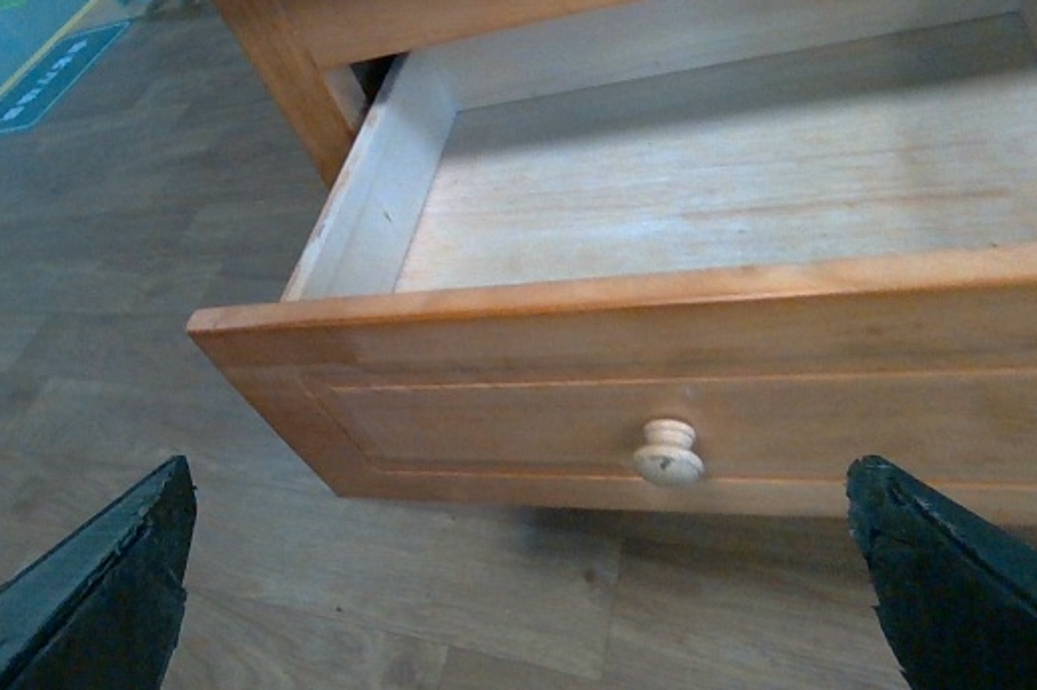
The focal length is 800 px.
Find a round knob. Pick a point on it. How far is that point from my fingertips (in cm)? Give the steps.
Where the fingertips would meet: at (505, 475), depth ≈ 10.0 cm
Round knob: at (666, 458), depth ≈ 28.2 cm
Ahead = object depth − fingertip depth = 28.2 − 10.0 = 18.2 cm
Right of the fingertips ≈ 7.1 cm
Down from the fingertips ≈ 3.5 cm
Total distance = √(ahead² + right² + down²) = √(18.2² + 7.1² + 3.5²) = 19.8 cm
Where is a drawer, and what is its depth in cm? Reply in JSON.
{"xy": [769, 211], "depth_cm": 39.7}
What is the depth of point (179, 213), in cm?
122.9
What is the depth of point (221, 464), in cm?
84.7
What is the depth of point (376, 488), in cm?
40.4
